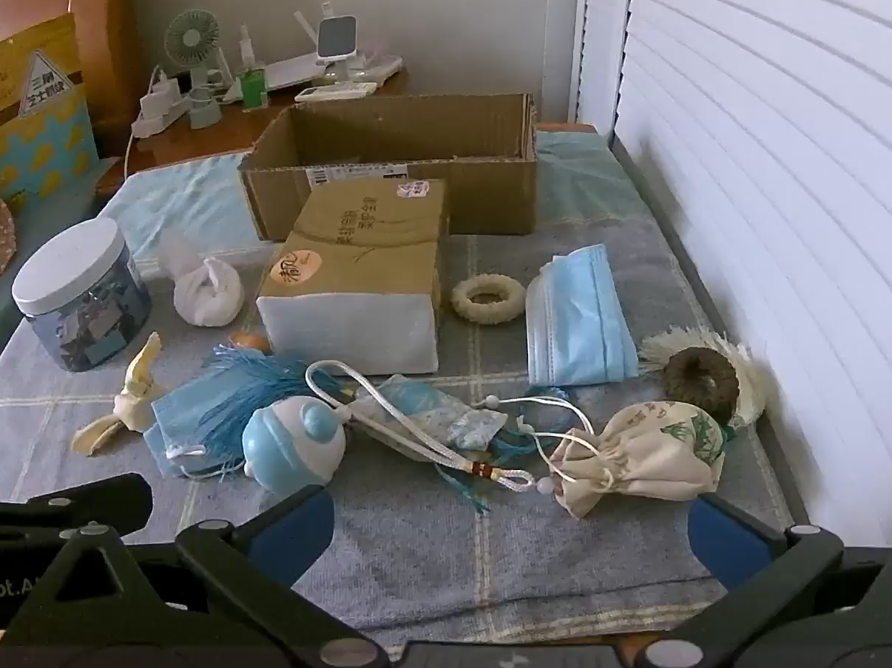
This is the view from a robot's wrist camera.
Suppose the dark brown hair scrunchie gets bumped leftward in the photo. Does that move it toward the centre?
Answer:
yes
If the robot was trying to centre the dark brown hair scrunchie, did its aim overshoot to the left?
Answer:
yes
